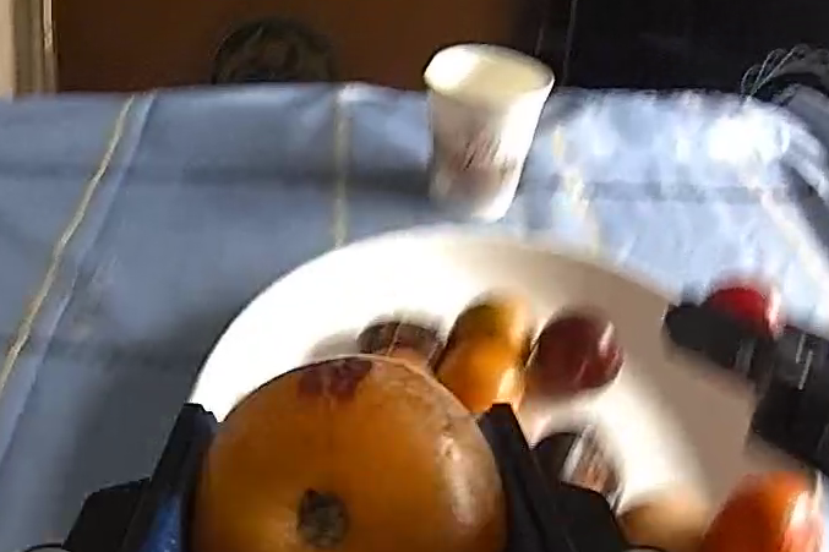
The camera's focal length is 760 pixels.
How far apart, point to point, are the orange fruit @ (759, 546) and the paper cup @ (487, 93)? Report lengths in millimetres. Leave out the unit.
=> 278
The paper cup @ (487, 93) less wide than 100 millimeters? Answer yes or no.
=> Yes
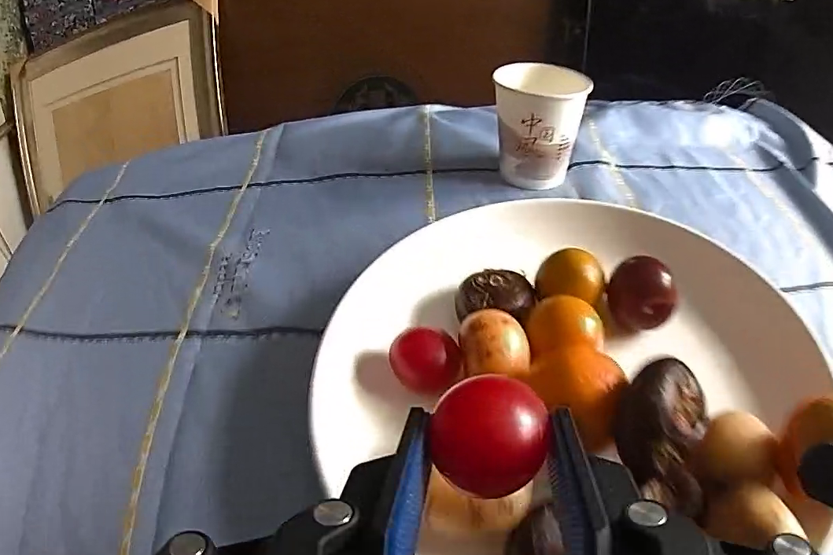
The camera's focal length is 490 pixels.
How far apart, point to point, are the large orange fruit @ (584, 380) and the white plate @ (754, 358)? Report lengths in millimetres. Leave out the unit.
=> 131
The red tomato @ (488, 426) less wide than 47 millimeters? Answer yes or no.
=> Yes
